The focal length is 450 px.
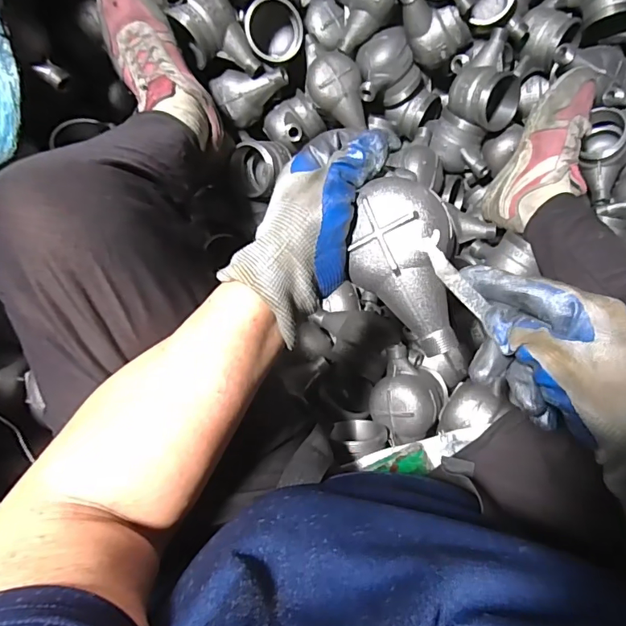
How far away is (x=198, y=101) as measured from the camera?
1.890 feet

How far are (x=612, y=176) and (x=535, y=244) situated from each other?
0.192 meters

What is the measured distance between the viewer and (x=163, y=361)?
0.939ft

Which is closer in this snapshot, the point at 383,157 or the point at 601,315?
the point at 601,315

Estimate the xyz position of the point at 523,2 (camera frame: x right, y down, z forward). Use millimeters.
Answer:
(316, -465, 652)

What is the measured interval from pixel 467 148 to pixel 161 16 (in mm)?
436

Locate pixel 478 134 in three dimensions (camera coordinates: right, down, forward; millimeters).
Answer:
(250, -268, 660)

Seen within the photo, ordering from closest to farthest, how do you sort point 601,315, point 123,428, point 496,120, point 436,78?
1. point 601,315
2. point 123,428
3. point 496,120
4. point 436,78

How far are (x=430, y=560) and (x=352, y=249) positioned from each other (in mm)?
188

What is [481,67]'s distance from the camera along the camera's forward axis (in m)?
0.608

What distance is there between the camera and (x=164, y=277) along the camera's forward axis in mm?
310

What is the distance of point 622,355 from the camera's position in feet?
0.765

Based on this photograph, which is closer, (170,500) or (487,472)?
(170,500)

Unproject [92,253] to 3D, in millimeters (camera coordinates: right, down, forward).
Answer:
(-128, -35, 280)

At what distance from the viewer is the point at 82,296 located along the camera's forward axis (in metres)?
0.281

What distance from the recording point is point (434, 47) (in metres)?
0.637

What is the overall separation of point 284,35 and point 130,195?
51.4 cm

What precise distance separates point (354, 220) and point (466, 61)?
50.1cm

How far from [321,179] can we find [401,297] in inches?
3.62

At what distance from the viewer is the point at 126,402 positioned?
0.927 ft

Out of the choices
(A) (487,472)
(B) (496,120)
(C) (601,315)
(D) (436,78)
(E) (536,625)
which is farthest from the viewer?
(D) (436,78)

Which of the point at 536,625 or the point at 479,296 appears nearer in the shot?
the point at 536,625

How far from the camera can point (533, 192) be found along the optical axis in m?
0.610
